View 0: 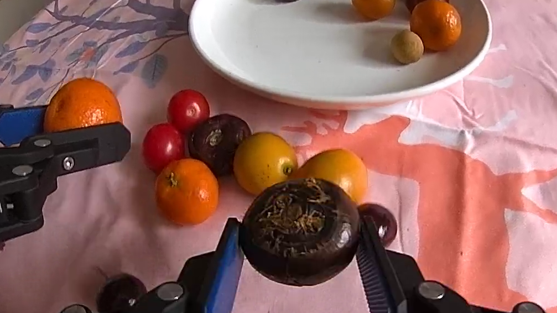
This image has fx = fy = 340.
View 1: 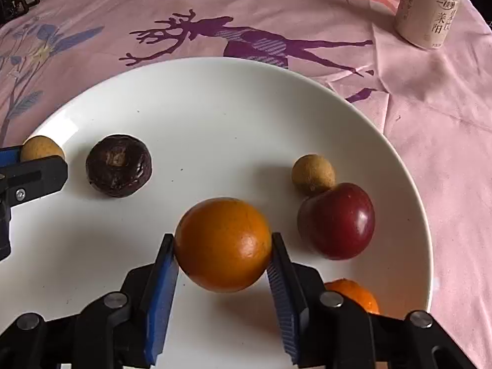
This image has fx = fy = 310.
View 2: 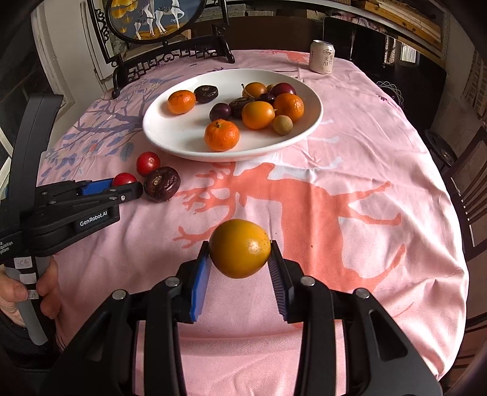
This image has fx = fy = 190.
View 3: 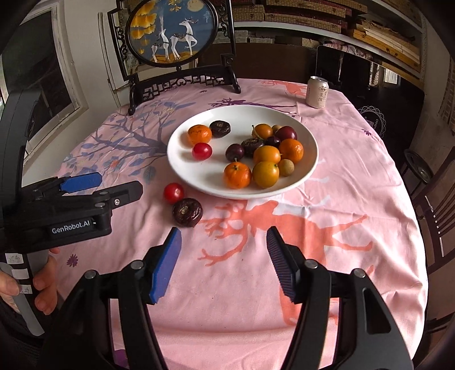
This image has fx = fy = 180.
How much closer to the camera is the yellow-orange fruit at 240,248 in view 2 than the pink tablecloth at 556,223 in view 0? 0.063 m
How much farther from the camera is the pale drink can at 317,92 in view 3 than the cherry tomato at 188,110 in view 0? 0.178 m
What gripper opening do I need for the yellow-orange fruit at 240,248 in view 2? 0.035 m
